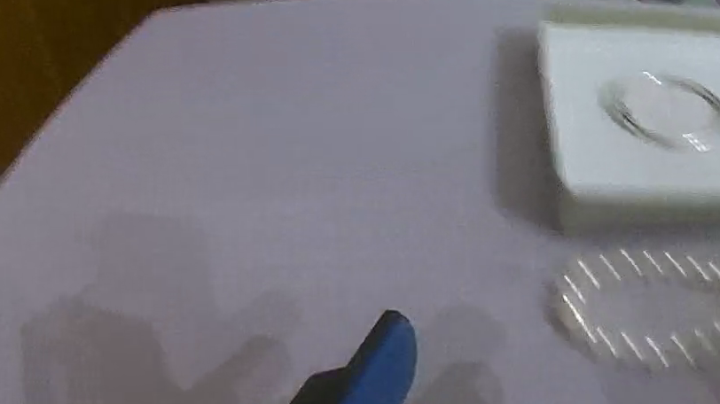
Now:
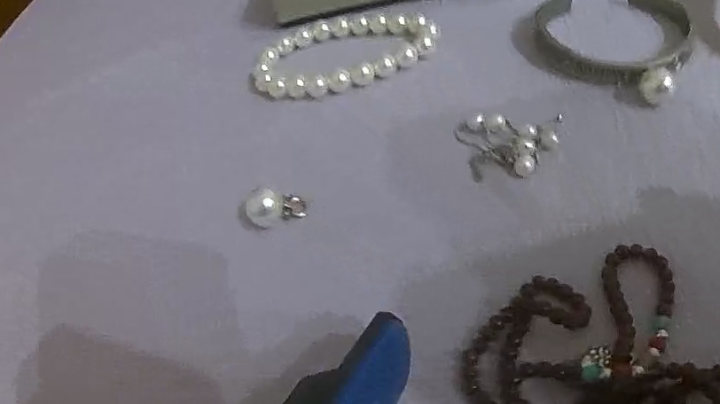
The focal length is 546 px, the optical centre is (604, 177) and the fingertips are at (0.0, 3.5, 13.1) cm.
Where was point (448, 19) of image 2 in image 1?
out of view
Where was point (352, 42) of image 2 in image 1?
[664, 286]
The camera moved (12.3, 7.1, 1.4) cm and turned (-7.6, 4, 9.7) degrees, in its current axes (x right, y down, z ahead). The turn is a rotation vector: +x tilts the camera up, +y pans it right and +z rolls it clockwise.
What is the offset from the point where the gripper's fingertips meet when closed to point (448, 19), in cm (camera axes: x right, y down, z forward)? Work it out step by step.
In image 1: out of view, so can't triangulate
Estimated depth ≈ 22.9 cm
Right of the camera ≈ -7.0 cm
Down from the camera ≈ -7.0 cm
Offset = (right, down, depth) − fingertips = (-7.0, -7.0, 22.9) − (0.0, 3.5, 13.1) = (-7.0, -10.5, 9.8) cm
Would closing now pinch that exact spot? no
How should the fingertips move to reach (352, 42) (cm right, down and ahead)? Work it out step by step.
In image 1: (664, 286)
Lens distortion: too large to triangulate
Estimated depth ≈ 21.5 cm
Right of the camera ≈ -11.0 cm
Down from the camera ≈ -5.9 cm
Offset = (right, down, depth) − fingertips = (-11.0, -5.9, 21.5) − (0.0, 3.5, 13.1) = (-11.0, -9.4, 8.4) cm
Would closing now pinch that exact spot? no
